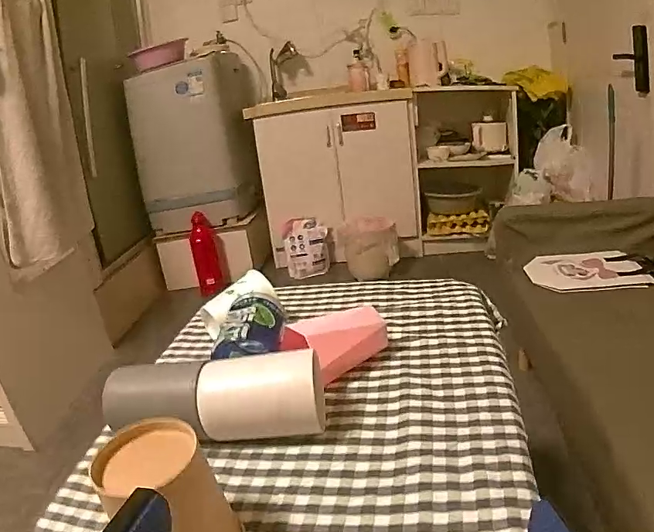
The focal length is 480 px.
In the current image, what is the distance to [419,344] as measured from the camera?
1.659 ft

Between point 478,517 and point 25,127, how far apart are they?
1.545m

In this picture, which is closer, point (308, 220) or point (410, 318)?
point (410, 318)

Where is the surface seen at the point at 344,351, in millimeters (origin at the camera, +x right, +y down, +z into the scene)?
(16, 81, 448)

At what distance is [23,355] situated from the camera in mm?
1245

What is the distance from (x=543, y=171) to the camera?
2047mm

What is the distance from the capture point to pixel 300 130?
6.937 feet

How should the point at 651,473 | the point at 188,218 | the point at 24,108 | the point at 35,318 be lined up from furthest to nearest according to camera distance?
the point at 188,218, the point at 35,318, the point at 24,108, the point at 651,473

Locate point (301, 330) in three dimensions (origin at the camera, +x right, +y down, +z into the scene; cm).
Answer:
(-2.4, 6.0, 44.3)

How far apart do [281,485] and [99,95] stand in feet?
6.704

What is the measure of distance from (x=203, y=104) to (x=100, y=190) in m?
0.576

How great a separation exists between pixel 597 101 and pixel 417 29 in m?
0.977

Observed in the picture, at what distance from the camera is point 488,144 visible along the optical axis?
2.185 meters

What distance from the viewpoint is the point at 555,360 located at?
2.748 ft

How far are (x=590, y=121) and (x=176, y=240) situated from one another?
198.5 centimetres

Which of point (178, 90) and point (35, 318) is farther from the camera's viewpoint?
point (178, 90)

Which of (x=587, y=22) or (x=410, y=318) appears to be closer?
(x=410, y=318)

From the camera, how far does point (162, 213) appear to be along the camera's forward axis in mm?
2191

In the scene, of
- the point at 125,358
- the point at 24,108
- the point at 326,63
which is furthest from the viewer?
the point at 326,63

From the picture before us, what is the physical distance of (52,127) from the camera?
1410 mm

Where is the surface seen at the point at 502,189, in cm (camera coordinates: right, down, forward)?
(86.4, -40.6, 226.3)

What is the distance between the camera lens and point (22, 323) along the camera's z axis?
126.2 centimetres

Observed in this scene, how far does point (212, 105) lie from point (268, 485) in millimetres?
1935
